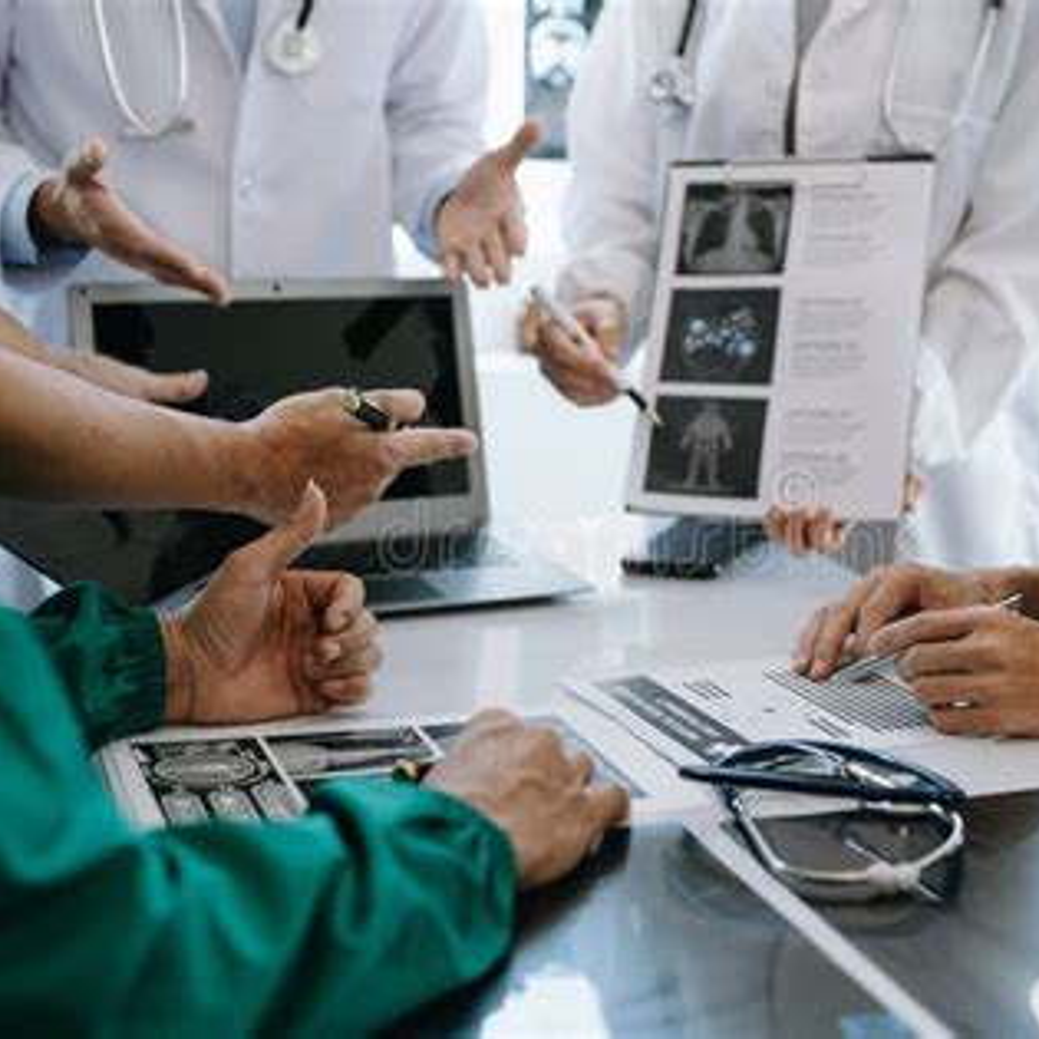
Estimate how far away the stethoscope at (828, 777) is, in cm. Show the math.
Endpoints: (680, 777), (944, 777)
True size ≈ 15.4 cm
Size in the image = 944 − 680 = 264 px
Focal length ≈ 1710 px
Distance = focal length × true size / size in the image = 1710 × 15.4 / 264 = 99.8 cm
